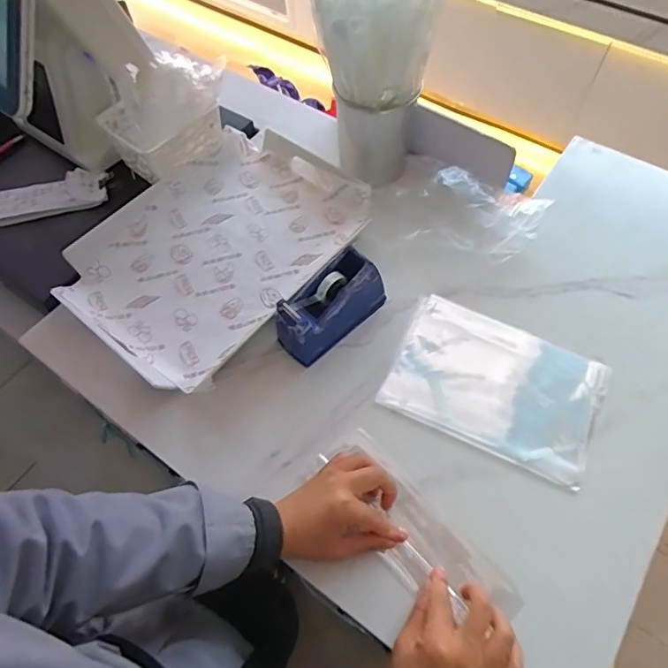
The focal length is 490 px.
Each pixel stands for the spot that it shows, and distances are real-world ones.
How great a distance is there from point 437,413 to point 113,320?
41.4 centimetres

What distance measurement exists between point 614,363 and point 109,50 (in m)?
0.87

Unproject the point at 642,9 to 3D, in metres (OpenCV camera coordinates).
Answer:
(0.905, -0.952, 1.446)

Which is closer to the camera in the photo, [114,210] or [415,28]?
[415,28]

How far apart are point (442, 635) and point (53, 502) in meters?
0.32

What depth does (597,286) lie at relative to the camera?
2.087 feet

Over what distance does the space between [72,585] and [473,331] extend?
1.562ft

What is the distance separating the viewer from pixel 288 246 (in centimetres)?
67.3

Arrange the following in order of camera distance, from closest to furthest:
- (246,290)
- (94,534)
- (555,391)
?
(94,534), (555,391), (246,290)

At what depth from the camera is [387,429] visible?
552mm

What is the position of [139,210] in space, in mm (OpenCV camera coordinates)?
(-265, -167, 670)

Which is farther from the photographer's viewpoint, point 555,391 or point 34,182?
point 34,182

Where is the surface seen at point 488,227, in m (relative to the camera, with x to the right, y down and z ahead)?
(0.197, -0.136, 0.631)

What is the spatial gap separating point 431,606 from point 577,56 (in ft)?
6.05

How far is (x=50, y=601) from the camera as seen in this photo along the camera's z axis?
0.34 m

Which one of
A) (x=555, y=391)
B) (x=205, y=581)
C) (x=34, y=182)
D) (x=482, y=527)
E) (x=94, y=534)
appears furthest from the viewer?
(x=34, y=182)

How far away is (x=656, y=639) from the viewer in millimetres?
1150

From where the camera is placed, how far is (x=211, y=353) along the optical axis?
0.60 m

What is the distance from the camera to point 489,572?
482 millimetres

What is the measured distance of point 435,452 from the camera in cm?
53.8

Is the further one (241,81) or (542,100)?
(542,100)

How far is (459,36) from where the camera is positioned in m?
1.67

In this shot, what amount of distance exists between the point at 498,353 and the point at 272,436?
285mm
